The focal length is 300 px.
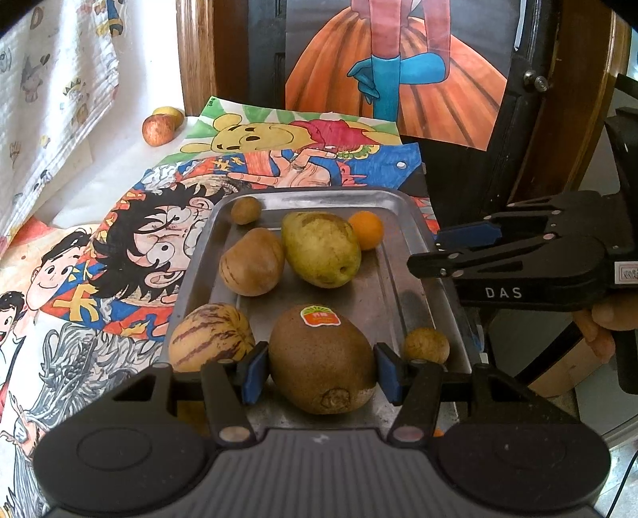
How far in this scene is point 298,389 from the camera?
0.122 metres

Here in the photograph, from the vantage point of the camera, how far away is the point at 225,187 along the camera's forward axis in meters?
0.321

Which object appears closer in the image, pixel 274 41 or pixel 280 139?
pixel 280 139

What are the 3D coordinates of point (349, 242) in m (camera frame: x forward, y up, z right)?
(0.195, 0.022, 0.019)

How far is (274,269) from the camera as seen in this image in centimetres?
19.8

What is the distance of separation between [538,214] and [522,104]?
0.754 m

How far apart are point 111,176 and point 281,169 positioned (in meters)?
0.286

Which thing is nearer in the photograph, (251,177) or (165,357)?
(165,357)

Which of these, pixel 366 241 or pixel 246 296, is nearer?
pixel 246 296

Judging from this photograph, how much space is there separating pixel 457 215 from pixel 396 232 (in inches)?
30.04

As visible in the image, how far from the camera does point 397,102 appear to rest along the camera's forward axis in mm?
659

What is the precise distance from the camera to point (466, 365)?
165 millimetres

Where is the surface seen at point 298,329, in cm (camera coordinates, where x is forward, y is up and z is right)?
(13.1, -2.4, -1.0)

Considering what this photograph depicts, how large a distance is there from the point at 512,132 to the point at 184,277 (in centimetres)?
91.0

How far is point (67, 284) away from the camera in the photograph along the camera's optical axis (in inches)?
8.16

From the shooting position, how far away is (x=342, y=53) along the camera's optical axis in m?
0.574

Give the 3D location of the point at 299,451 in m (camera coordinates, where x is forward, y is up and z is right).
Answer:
(0.054, -0.036, -0.005)

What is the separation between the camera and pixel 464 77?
575 mm

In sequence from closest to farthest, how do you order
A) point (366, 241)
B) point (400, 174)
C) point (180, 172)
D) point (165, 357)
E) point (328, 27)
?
point (165, 357) → point (366, 241) → point (400, 174) → point (180, 172) → point (328, 27)

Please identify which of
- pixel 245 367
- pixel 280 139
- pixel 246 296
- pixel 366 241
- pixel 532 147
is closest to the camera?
pixel 245 367

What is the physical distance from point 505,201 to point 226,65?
912 millimetres

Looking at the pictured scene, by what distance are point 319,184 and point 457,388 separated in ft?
0.885

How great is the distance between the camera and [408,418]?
0.065 m
